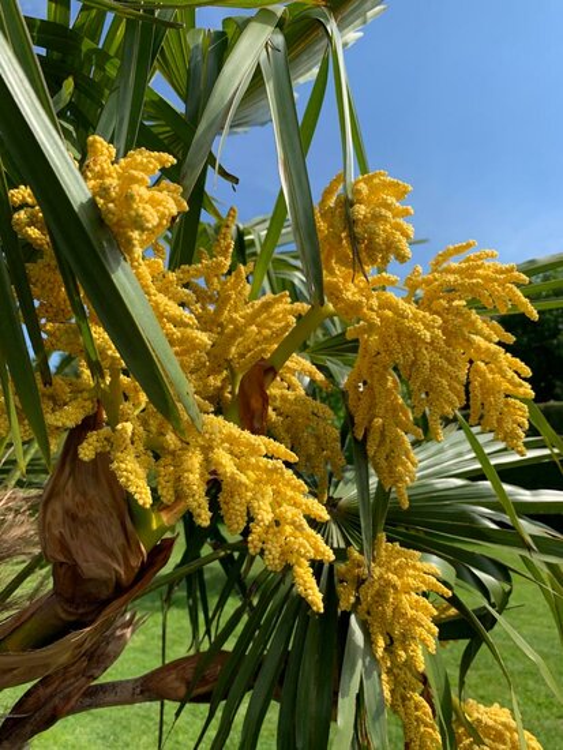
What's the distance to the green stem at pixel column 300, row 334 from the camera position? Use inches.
Somewhere near 40.4 inches.

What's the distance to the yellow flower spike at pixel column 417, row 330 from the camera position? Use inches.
Somewhere near 37.8 inches.

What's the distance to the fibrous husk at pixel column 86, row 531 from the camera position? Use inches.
Somewhere near 37.0 inches.

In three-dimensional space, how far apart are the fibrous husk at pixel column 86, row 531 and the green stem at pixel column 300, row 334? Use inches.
Roughly 10.4 inches in a straight line.

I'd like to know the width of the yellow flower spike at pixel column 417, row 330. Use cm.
17.5 centimetres or so.

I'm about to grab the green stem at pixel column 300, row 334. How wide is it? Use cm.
About 1.6 centimetres.

